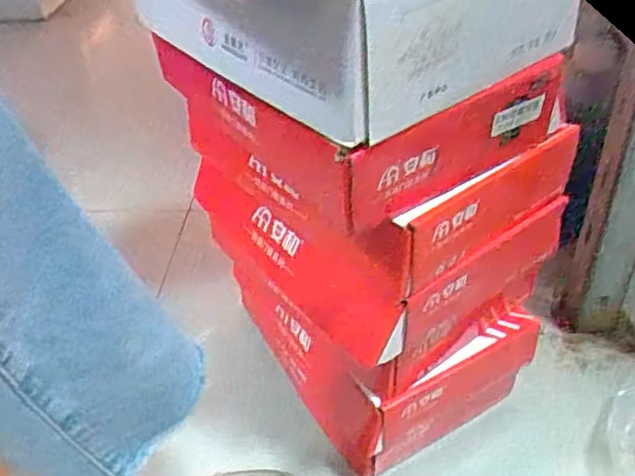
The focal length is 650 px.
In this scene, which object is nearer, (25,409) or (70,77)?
(25,409)

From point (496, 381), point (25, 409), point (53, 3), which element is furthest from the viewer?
point (53, 3)

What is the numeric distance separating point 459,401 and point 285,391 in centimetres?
16.4

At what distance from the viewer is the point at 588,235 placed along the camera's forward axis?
573mm

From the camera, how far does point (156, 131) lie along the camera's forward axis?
1472 mm

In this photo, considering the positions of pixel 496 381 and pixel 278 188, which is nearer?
pixel 278 188

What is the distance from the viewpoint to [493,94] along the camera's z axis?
34.9 centimetres

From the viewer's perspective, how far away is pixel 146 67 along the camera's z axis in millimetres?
1364

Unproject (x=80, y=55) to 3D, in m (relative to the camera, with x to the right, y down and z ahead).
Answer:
(-0.528, -0.408, 1.440)

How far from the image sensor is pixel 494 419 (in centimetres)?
56.4

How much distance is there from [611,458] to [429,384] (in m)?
0.171

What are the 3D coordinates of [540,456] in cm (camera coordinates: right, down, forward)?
(18.2, 17.9, 52.8)

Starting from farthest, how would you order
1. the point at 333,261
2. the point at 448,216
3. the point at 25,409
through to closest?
1. the point at 333,261
2. the point at 448,216
3. the point at 25,409

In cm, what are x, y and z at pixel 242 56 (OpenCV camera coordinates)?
(-4.2, -10.2, 36.2)

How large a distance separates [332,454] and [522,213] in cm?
26.7

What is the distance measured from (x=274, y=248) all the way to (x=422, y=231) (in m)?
0.148

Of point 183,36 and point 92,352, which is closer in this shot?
point 92,352

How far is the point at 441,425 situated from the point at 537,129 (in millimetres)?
272

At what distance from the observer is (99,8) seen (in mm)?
1315

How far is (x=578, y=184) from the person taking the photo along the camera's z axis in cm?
53.4

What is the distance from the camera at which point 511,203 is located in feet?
1.356

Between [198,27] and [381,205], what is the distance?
0.516ft

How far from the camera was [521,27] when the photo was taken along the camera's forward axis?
0.336 m
